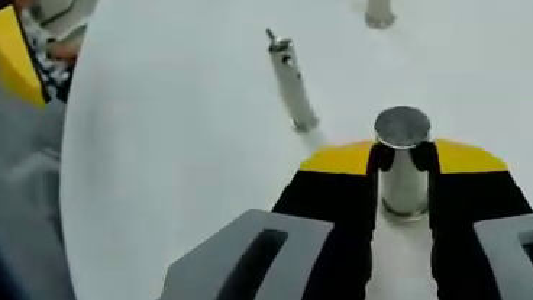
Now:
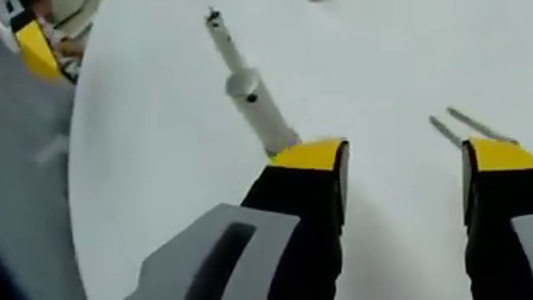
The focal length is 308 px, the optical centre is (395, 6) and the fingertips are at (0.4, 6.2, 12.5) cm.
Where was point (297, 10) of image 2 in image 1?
[357, 36]
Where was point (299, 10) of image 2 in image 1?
[359, 36]
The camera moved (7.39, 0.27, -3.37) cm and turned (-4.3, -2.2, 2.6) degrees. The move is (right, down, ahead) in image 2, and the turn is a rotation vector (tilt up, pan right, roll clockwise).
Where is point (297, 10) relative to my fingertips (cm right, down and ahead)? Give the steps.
Match in image 1: (357, 36)
Lens distortion: small
With the camera's turn undone = (357, 36) rotated by (4.3, 2.2, -2.6) degrees = (370, 14)
Shift in x = 370 − 297 = 73 px
Pixels from centre = 370 − 395 = -25 px
Depth = (focal length × move right − pixels from centre × move ahead) / shift = (308 × 7.39 − (-25) × (-3.37)) / 73 = (2276.12 − 84.25) / 73 = 2191.87 / 73 = 30.0 cm
Right of the camera ≈ -9.9 cm
Down from the camera ≈ 0.4 cm
Offset = (right, down, depth) − fingertips = (-9.9, 0.4, 30.0) − (0.4, 6.2, 12.5) = (-10.3, -5.8, 17.5) cm
Would the fingertips close on that exact spot? no
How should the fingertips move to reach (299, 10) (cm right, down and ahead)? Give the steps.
Match in image 1: (359, 36)
Lens distortion: small
With the camera's turn undone = (359, 36) rotated by (4.3, 2.2, -2.6) degrees = (372, 14)
Shift in x = 372 − 299 = 73 px
Pixels from centre = 372 − 395 = -23 px
Depth = (focal length × move right − pixels from centre × move ahead) / shift = (308 × 7.39 − (-23) × (-3.37)) / 73 = (2276.12 − 77.51) / 73 = 2198.61 / 73 = 30.1 cm
Right of the camera ≈ -9.8 cm
Down from the camera ≈ 0.4 cm
Offset = (right, down, depth) − fingertips = (-9.8, 0.4, 30.1) − (0.4, 6.2, 12.5) = (-10.2, -5.8, 17.6) cm
Would the fingertips close on that exact spot? no
